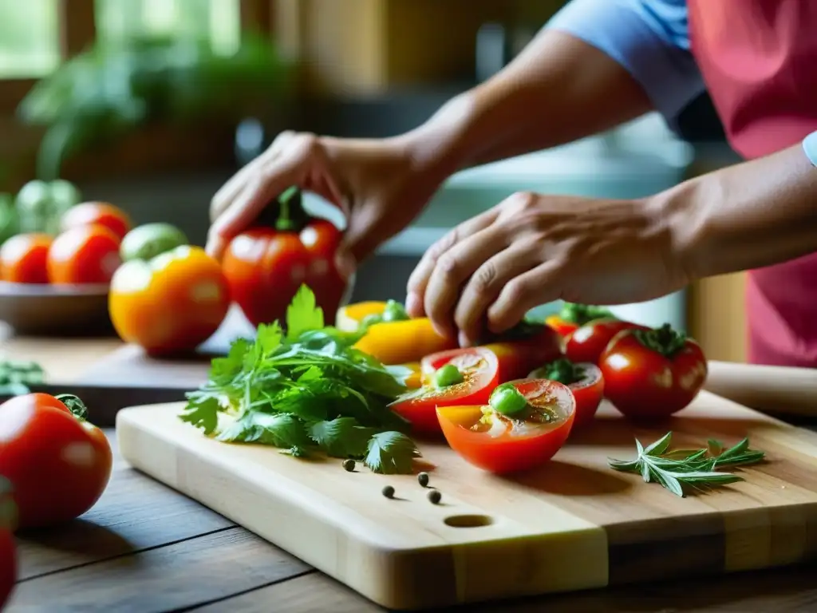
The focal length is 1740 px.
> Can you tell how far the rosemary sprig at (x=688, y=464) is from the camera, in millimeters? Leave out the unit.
881
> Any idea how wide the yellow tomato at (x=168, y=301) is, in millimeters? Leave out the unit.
82
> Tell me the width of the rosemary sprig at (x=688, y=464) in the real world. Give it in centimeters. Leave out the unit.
3
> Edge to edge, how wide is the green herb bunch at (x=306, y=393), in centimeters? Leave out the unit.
11
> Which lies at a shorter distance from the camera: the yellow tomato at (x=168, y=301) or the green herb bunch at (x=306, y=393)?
green herb bunch
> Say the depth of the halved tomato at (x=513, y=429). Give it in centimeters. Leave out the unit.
88
